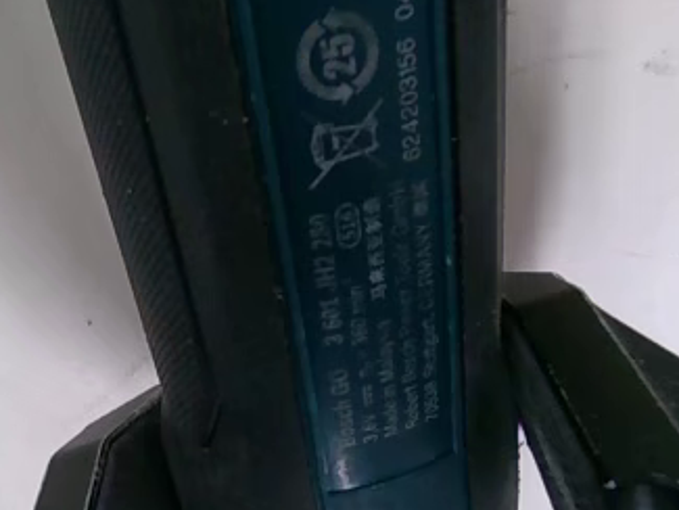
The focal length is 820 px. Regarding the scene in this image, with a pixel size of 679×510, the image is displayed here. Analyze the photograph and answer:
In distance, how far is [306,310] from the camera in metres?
0.066

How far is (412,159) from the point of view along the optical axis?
65 millimetres

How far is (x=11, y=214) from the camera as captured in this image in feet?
0.331

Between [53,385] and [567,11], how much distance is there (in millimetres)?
82

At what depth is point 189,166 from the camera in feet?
0.205

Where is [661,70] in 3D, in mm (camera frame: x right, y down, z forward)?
(38, -22, 101)

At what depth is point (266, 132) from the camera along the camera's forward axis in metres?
0.061

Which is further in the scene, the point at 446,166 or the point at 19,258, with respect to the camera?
the point at 19,258

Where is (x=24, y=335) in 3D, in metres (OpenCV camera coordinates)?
(-0.043, 0.011, 0.109)

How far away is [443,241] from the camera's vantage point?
69mm

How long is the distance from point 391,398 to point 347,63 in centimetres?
2.9

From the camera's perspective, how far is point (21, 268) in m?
0.105

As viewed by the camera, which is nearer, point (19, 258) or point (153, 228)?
point (153, 228)

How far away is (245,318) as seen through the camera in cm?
6.7

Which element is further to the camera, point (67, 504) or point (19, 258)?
point (19, 258)

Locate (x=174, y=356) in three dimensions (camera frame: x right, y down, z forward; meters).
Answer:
(-0.015, 0.009, 0.072)

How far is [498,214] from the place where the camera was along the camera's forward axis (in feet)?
0.242

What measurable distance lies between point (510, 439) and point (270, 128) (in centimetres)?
4.5

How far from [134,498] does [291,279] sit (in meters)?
0.031

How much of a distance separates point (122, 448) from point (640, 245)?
0.072 m
